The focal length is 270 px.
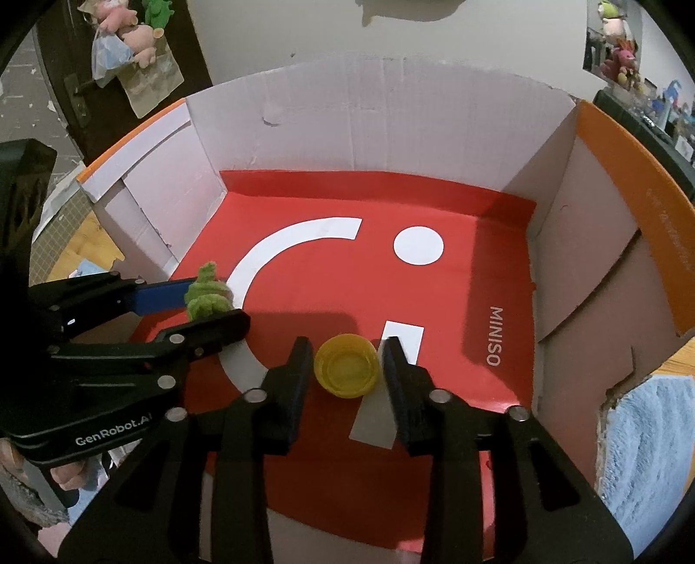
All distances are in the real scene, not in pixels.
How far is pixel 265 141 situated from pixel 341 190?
0.071 meters

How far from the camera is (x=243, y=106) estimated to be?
15.8 cm

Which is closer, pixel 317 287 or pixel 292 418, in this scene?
pixel 292 418

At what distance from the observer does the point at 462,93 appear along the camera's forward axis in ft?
0.368

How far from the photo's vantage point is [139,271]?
0.161 m

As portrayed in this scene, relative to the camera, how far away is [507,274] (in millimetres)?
144

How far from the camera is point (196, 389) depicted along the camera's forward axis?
127 millimetres

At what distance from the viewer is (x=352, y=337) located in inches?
4.80

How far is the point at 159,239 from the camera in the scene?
0.580 ft

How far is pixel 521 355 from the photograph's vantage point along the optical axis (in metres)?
0.114

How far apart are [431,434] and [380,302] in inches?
3.55

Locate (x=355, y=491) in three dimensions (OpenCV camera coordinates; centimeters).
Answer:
(0.5, 9.4, 9.0)

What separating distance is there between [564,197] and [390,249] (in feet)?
0.392

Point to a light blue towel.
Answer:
(647, 438)

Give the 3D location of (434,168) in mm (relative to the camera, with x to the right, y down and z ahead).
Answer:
(58, -70, 157)

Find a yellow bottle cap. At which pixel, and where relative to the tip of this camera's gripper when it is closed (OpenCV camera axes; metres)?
(346, 365), offset (-0.001, 0.006, -0.008)

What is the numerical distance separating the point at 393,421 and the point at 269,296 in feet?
0.336

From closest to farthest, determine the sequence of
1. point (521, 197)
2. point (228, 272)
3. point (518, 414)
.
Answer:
point (518, 414)
point (521, 197)
point (228, 272)

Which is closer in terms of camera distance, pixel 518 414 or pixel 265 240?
pixel 518 414
